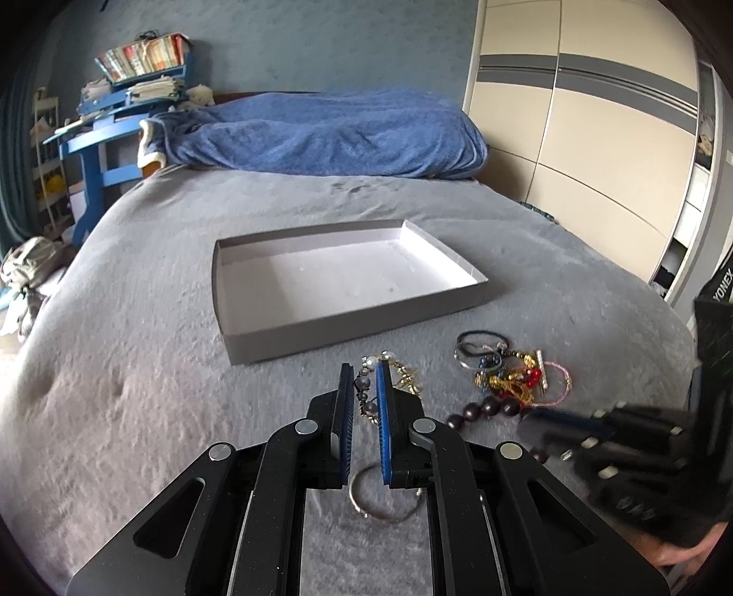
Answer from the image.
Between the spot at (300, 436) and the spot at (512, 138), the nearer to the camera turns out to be the spot at (300, 436).
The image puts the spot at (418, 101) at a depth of 41.4 inches.
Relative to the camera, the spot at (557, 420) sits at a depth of 5.0 inches.
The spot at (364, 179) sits 34.1 inches from the camera.
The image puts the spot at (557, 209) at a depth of 48.3 inches.
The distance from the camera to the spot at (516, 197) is 58.7 inches.
